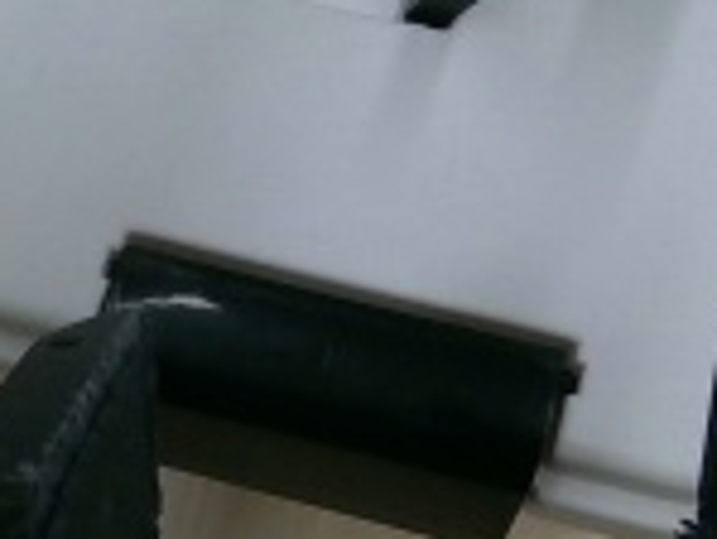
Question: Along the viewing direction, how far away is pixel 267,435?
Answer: Roughly 153 mm.

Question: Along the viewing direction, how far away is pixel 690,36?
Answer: Roughly 167 mm.

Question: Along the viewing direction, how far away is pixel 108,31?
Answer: Roughly 168 mm.

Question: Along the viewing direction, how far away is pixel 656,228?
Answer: Roughly 157 mm.

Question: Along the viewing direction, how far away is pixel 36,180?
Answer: Roughly 160 mm.

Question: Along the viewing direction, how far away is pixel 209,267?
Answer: Roughly 156 mm.

